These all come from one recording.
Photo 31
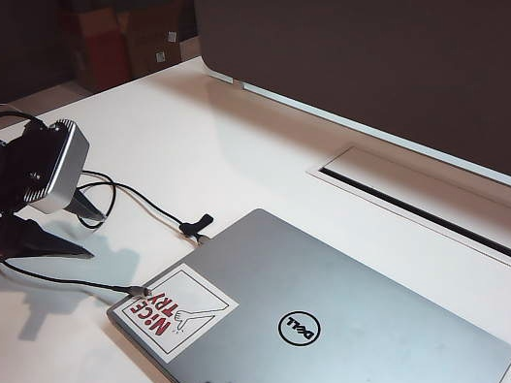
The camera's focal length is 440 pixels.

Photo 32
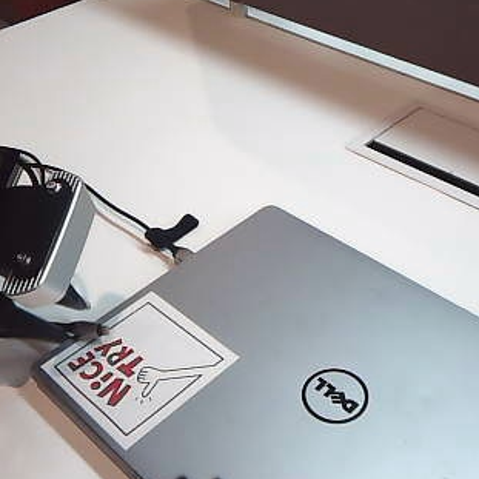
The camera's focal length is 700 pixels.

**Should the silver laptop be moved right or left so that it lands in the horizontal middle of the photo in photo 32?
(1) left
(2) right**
(1)

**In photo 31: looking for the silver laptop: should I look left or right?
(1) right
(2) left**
(1)

